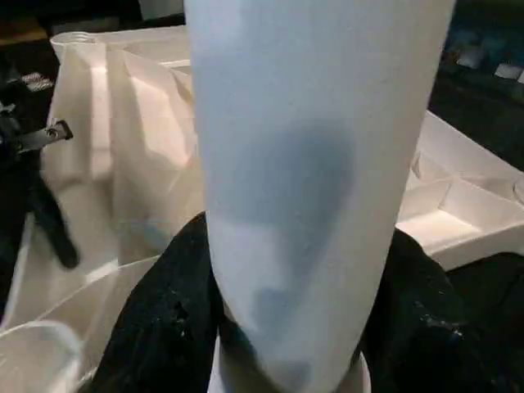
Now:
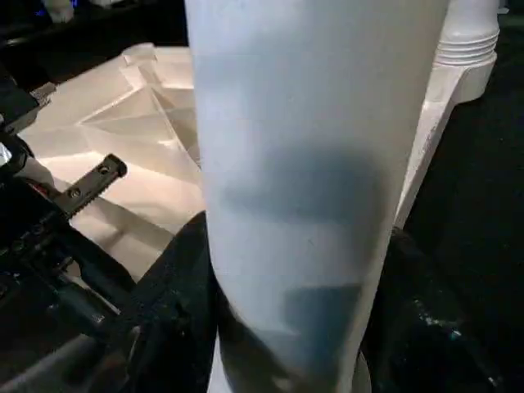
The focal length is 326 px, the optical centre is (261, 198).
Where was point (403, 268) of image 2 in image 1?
on the gripper
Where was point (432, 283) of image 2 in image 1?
on the gripper
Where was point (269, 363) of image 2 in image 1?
moved
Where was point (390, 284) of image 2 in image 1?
on the gripper
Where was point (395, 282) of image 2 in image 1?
on the gripper
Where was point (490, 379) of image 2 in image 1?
on the gripper
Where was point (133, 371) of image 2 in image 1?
on the gripper
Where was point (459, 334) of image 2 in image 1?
on the gripper
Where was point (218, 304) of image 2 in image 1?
on the gripper
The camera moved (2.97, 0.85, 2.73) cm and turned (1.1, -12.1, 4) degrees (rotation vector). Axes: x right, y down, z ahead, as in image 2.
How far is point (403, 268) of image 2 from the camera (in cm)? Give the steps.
Match in image 1: it moves with the camera, so can't triangulate
Depth ≈ 6.9 cm
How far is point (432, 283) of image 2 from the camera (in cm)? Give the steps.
Match in image 1: it moves with the camera, so can't triangulate
Depth ≈ 6.5 cm
